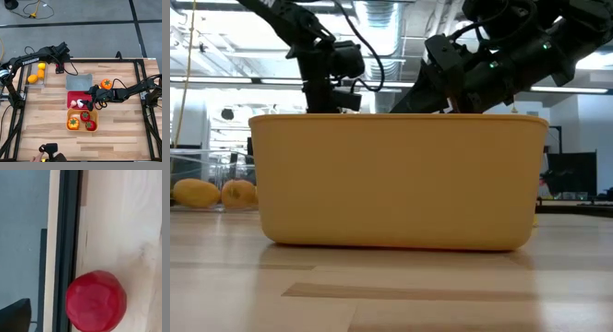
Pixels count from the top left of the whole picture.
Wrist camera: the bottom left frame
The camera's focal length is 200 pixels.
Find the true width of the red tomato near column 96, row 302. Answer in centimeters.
6.2cm
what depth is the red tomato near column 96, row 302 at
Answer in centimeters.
Depth: 18.4cm.
